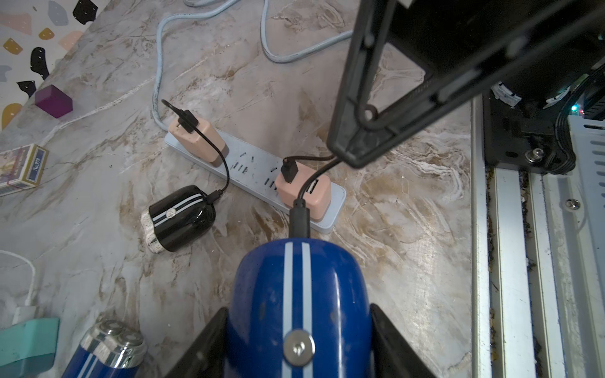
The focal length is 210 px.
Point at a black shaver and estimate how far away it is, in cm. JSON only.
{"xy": [179, 216], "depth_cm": 21.3}
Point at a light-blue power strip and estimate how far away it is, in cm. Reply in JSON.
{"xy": [252, 164], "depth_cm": 22.9}
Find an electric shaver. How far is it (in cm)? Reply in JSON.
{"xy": [299, 294], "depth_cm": 7.2}
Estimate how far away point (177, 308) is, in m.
0.213
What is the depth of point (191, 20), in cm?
39.5
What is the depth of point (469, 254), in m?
0.197
